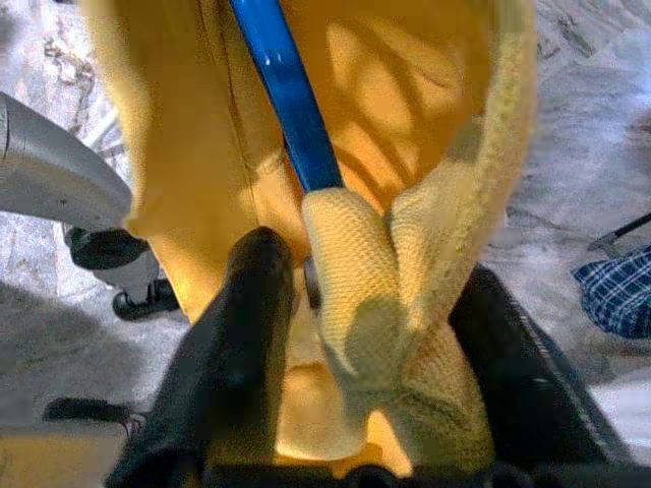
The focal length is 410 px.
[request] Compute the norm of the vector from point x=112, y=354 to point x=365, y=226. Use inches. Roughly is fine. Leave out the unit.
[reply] 34
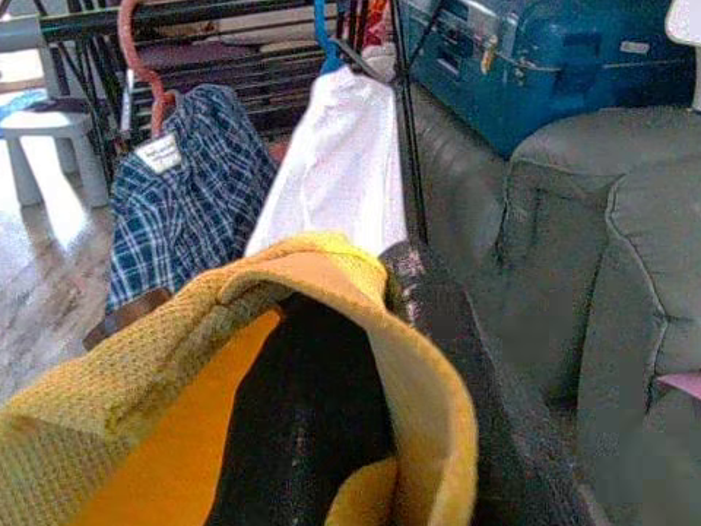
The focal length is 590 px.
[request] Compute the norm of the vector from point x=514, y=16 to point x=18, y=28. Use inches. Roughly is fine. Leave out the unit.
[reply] 28
